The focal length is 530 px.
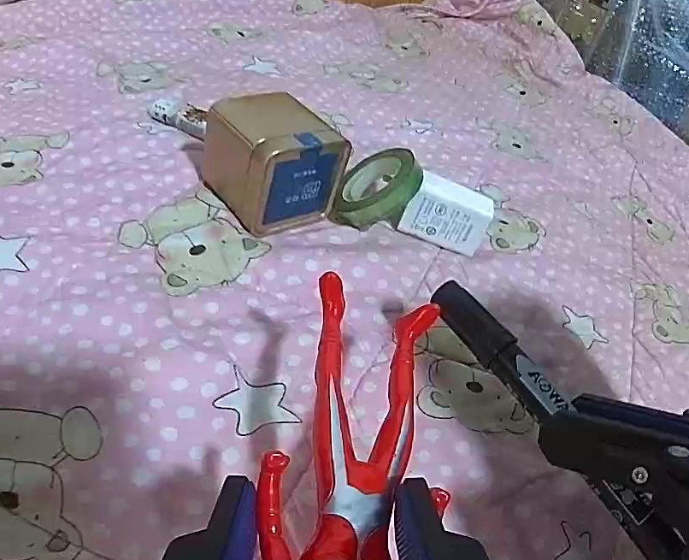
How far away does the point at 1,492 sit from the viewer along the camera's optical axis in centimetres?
12.6

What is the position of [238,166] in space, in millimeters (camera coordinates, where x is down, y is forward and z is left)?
(-51, 227, 47)

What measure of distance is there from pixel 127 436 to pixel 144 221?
108 millimetres

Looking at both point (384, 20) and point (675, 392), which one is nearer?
point (675, 392)

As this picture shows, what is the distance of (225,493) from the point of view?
4.08 inches

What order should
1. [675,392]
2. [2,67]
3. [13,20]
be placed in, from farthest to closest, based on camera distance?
[13,20], [2,67], [675,392]

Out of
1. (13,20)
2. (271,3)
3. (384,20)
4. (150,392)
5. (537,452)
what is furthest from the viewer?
(384,20)

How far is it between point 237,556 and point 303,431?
0.278 feet

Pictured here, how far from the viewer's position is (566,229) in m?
0.323

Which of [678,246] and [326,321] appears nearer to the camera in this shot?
[326,321]

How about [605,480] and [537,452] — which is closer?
[605,480]

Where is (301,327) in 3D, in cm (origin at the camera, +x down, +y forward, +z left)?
(1.9, 20.4, 1.7)

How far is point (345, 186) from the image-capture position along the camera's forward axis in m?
0.264

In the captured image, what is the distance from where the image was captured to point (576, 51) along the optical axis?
601mm

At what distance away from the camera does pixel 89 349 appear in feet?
0.563

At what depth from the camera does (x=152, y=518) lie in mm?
136

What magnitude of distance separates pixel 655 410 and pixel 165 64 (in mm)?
369

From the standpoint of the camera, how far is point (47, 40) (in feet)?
1.073

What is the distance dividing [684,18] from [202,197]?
33.13 inches

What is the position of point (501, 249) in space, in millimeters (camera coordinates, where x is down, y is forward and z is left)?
(-19, 284, -87)

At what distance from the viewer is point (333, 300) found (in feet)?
0.533

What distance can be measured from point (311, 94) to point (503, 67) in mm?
296

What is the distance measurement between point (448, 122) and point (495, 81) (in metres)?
0.152
